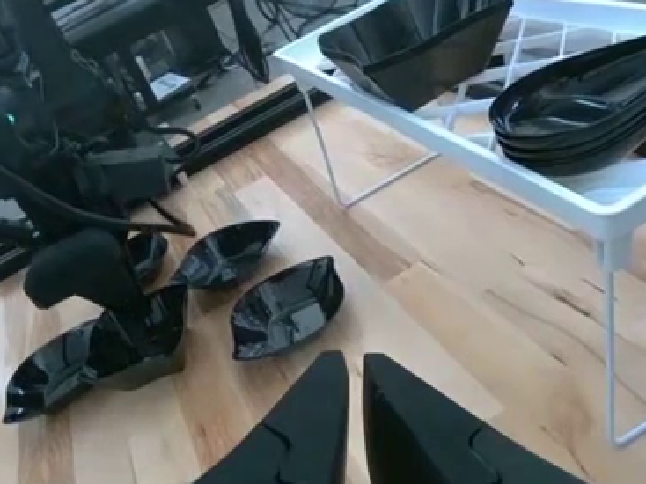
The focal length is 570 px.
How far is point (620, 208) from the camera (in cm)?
18.3
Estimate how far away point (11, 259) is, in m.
0.714
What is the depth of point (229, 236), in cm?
52.6
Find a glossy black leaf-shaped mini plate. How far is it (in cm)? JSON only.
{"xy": [286, 310], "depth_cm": 42.4}
